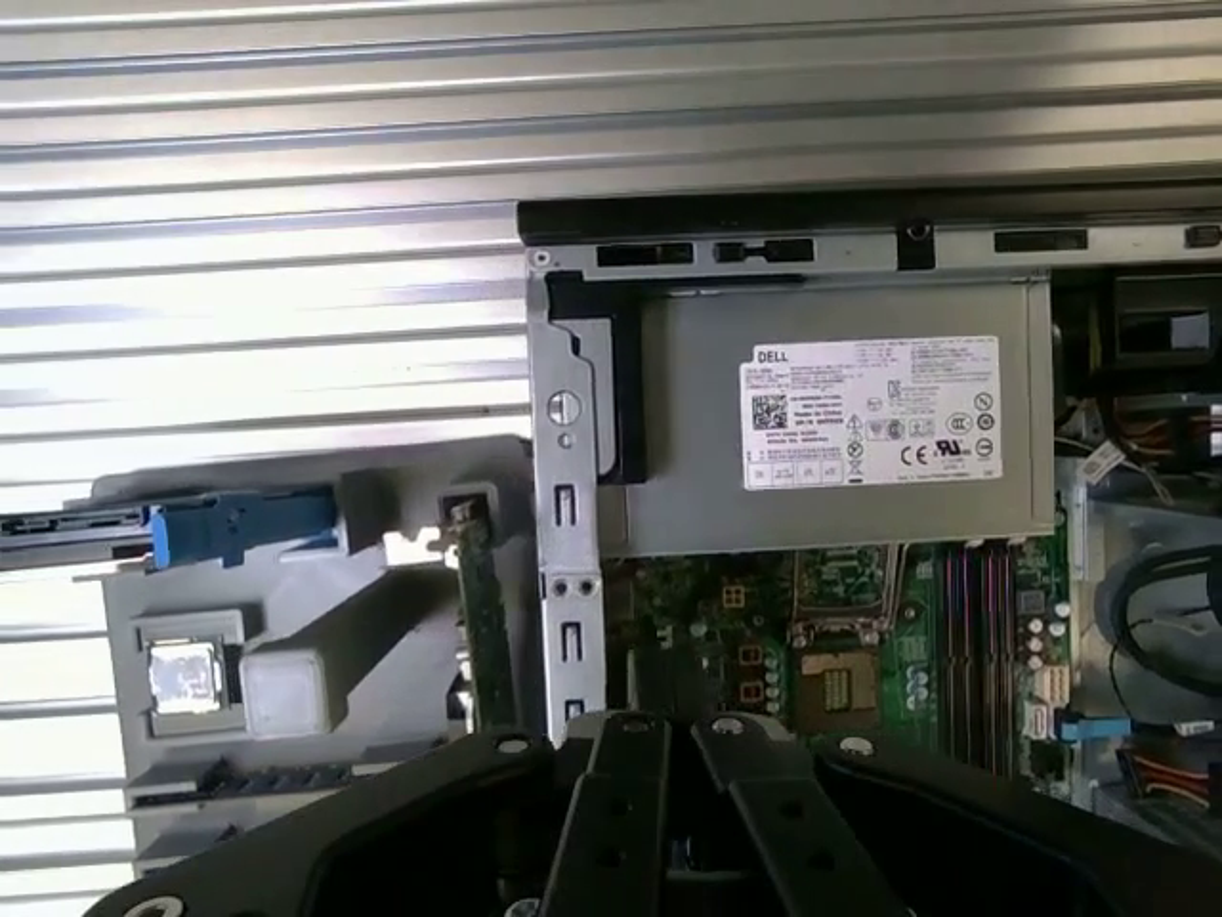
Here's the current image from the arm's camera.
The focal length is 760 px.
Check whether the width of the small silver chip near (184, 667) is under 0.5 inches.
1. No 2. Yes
1.
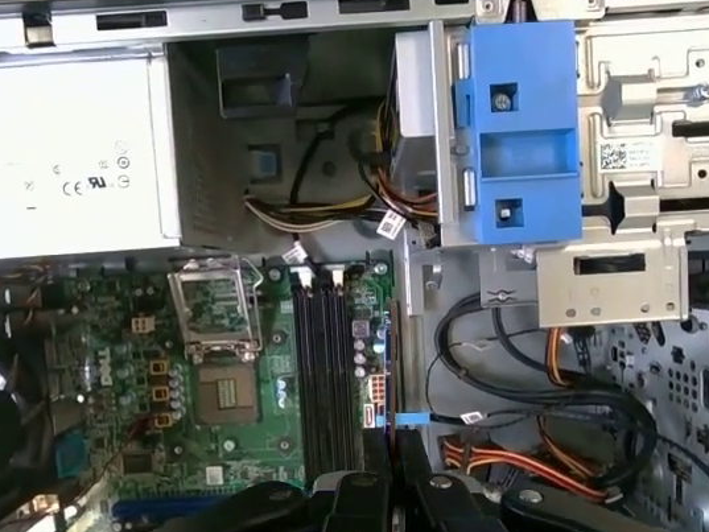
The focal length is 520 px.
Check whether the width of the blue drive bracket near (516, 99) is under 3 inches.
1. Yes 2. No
1.
